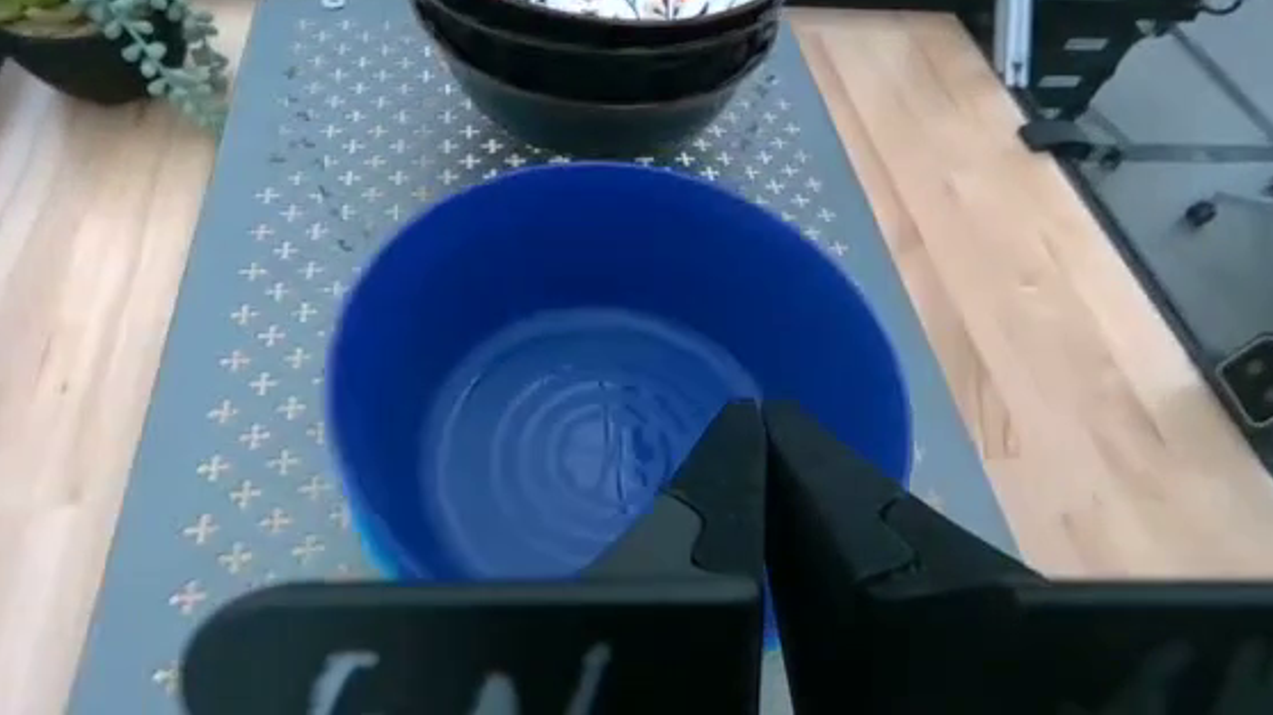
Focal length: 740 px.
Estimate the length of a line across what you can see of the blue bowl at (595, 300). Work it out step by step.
True span ≈ 11.6 cm
Edges: (333, 433), (851, 286)
Span in pixels = √((851 - 333)² + (433 - 286)²) = 538 px
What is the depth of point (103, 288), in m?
0.384
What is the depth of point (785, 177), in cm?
28.8
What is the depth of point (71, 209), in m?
0.411
